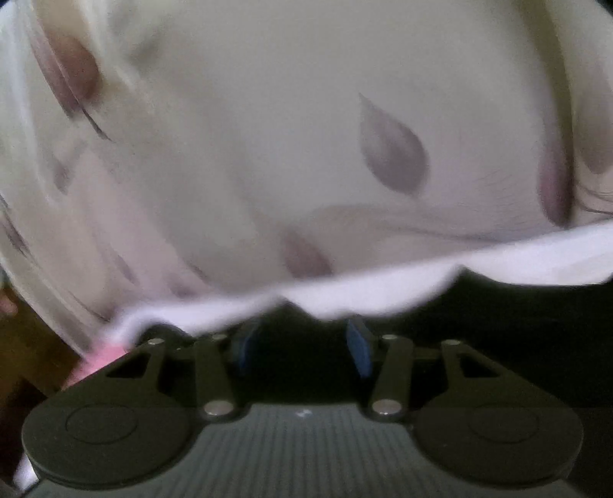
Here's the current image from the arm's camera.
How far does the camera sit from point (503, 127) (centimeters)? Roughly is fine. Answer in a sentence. The estimated depth of point (503, 127) from the camera is 17cm.
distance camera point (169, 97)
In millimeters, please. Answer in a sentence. Measured from the camera, point (169, 97) is 250mm away.
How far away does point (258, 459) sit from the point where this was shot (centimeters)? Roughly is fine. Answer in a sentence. Relative to the camera, point (258, 459) sits at a depth of 4cm.
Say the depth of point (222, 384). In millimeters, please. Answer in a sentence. The camera is separated from point (222, 384) by 64mm.
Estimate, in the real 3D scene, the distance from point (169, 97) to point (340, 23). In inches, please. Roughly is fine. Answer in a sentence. Going straight from point (169, 97) to point (340, 23) covers 7in.
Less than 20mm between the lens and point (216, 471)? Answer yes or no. No.
